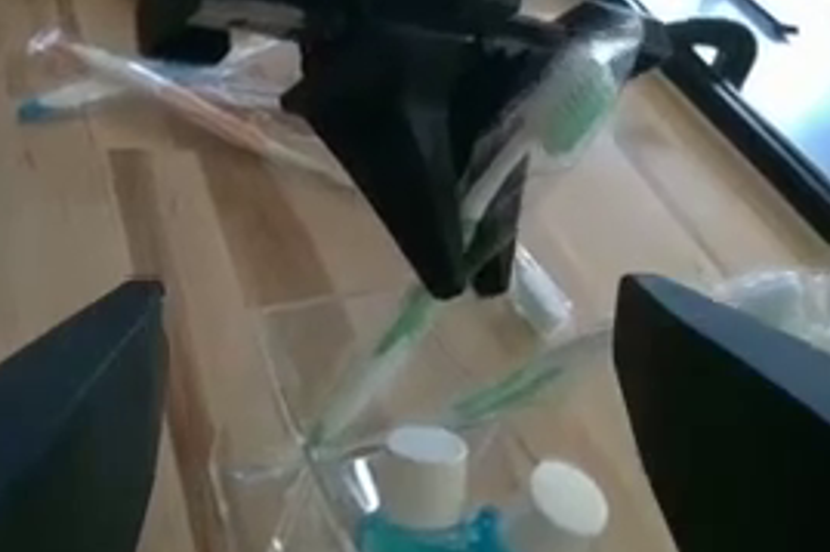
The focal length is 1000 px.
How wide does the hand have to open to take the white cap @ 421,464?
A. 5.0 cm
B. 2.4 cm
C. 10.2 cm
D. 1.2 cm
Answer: B
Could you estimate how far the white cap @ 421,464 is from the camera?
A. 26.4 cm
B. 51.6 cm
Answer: A
